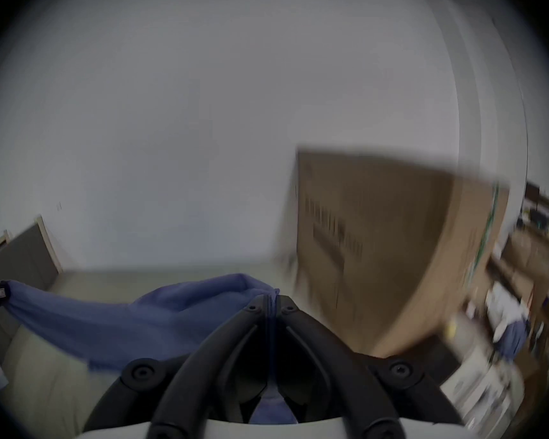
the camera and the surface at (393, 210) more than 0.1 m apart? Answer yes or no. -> yes
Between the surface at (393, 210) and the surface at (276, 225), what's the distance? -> 0.588 m
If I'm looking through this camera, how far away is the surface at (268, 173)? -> 0.706 m
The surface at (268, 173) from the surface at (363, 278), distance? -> 0.522 m
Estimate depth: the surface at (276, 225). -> 0.804 m
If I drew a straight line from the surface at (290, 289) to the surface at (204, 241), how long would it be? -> 0.419 m
